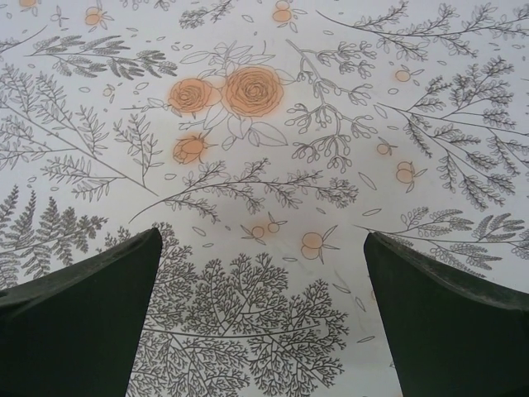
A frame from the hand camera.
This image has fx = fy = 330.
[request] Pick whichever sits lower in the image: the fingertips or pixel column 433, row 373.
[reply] pixel column 433, row 373
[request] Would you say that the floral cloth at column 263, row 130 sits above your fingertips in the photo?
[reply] yes
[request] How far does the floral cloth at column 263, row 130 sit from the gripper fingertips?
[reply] approx 80 millimetres
